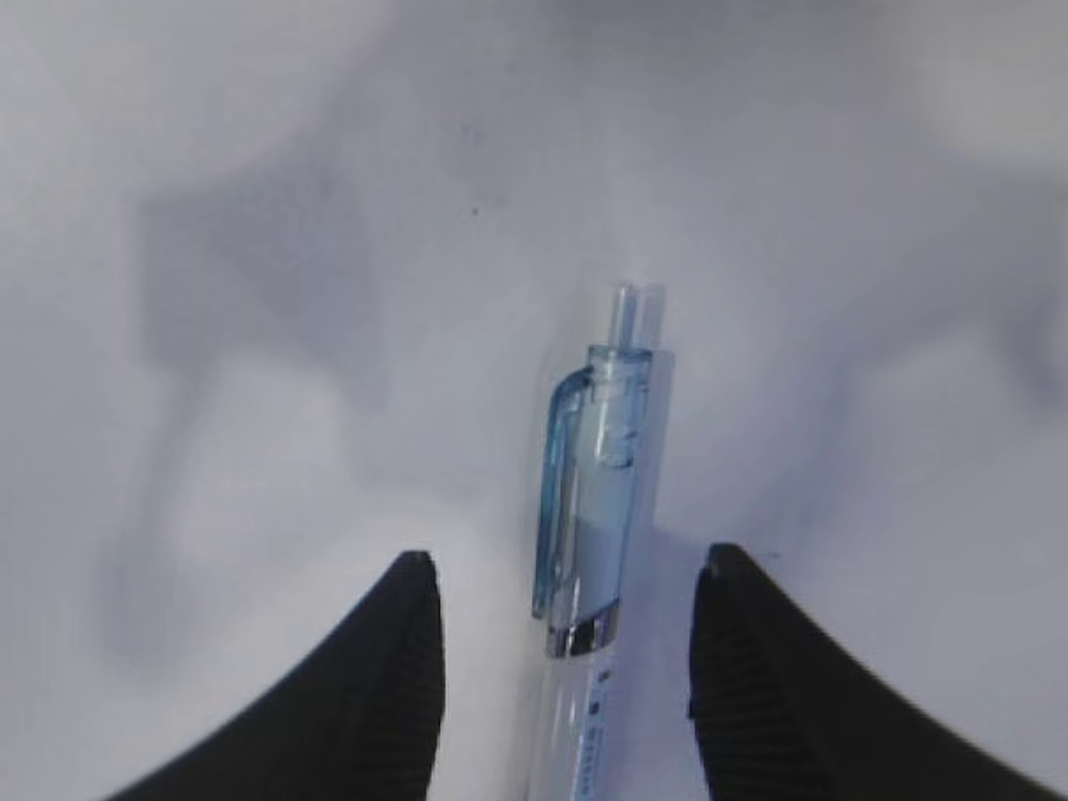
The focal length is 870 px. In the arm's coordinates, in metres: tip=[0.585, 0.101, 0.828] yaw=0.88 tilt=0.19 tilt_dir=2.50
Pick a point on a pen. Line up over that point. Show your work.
Pen: at (589, 603)
Spot straight below the gripper: (559, 510)
Offset right in the image ~ 0.005 m
Offset up in the image ~ -0.015 m
Image right, in the arm's axes = (cos(yaw), sin(yaw)) = (cos(0.88), sin(0.88)) = (0.637, 0.771)
Image up, in the arm's axes = (-sin(yaw), cos(yaw)) = (-0.771, 0.637)
Move = offset right * image right + offset up * image up = 0.005 * (0.637, 0.771) + (-0.015) * (-0.771, 0.637) = (0.015, -0.006) m
New position = tip + move = (0.585, 0.101) + (0.015, -0.006) = (0.600, 0.095) m
Length of the move = sqrt(0.015**2 + (-0.006)**2) = 0.016 m
Lined up before the move (within 0.02 m)? 0.016 < 0.02, so yes
